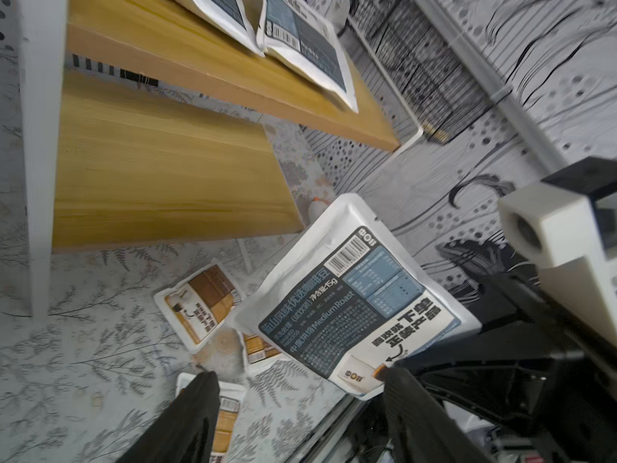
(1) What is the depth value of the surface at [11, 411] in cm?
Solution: 24.2
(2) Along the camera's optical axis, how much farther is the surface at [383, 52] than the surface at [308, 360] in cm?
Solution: 54.4
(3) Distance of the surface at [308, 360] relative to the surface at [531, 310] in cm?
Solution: 13.5
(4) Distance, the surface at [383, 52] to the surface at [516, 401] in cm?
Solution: 77.1
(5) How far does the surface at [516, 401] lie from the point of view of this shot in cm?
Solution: 15.6
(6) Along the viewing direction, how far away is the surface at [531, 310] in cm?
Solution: 16.0
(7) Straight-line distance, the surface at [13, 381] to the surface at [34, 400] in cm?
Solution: 2.7
